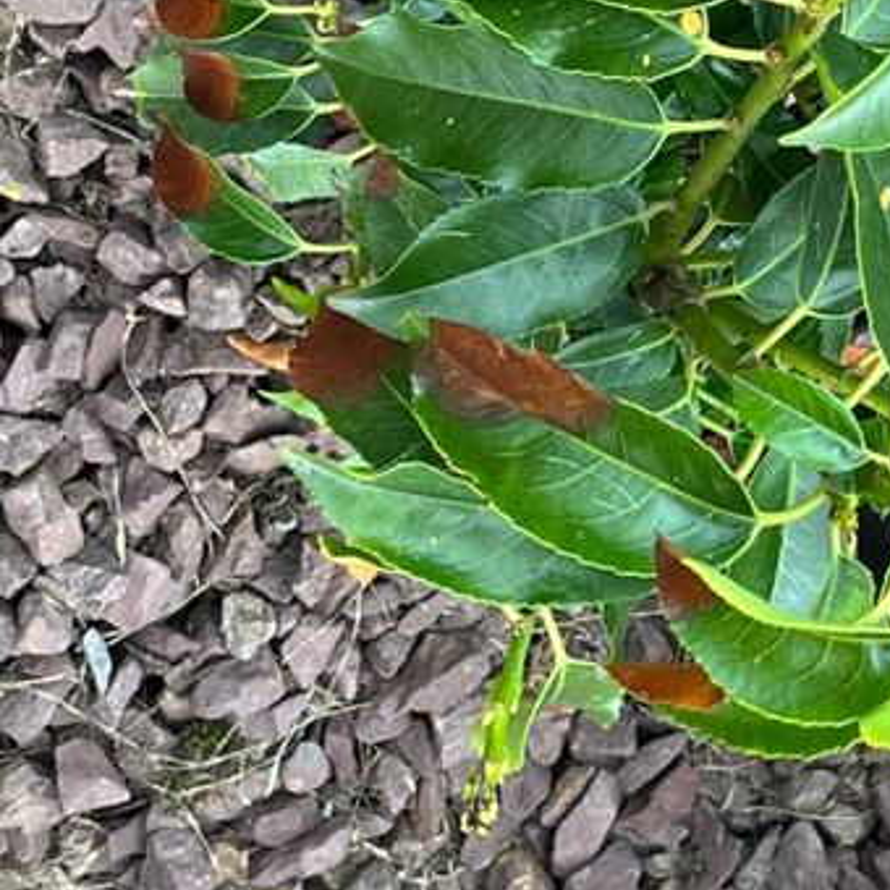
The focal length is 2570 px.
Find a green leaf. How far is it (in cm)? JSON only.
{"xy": [448, 535], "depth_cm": 54.3}
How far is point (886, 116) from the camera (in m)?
0.499
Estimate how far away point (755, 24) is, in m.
0.621
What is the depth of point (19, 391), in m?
0.800
